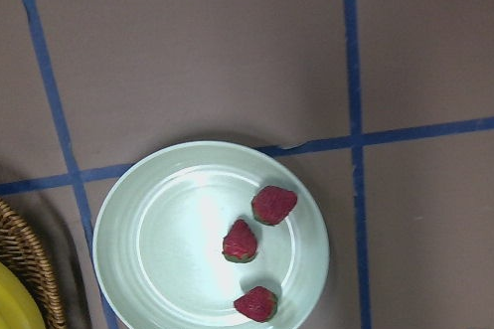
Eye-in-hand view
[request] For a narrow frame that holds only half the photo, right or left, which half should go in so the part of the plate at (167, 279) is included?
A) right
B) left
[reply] B
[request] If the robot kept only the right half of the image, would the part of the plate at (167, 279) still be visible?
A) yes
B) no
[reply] B
